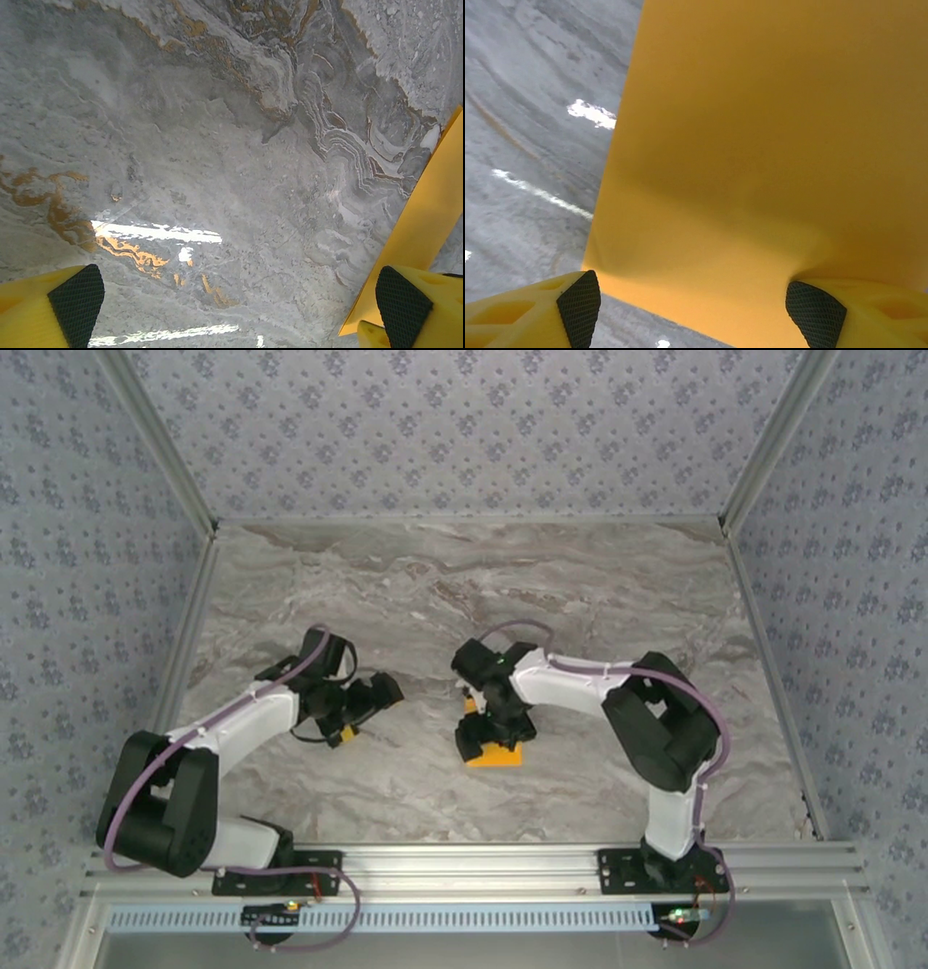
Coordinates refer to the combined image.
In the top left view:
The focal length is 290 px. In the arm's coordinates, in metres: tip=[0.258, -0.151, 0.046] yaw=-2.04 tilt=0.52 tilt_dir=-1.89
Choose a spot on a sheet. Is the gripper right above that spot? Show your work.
Sheet: pixel (427, 218)
Where the gripper would land: (197, 229)
Gap right in the image ≈ 0.192 m
Gap up in the image ≈ -0.049 m (measured in the arm's xy plane; from this camera angle, the point appears above the landing spot)
Image right, in the arm's axes = (cos(yaw), sin(yaw)) = (cos(-2.04), sin(-2.04)) = (-0.452, -0.892)
Image up, in the arm's axes = (-sin(yaw), cos(yaw)) = (0.892, -0.452)
Move = gap right × image right + gap up × image up = 0.192 × (-0.452, -0.892) + (-0.049) × (0.892, -0.452) = (-0.130, -0.149) m
Goal = tip + move = (0.258, -0.151) + (-0.130, -0.149) = (0.128, -0.300) m
Distance to move = √((-0.130)² + (-0.149)²) = 0.198 m
Lined up (within 0.02 m)? 0.198 ≥ 0.02, so no
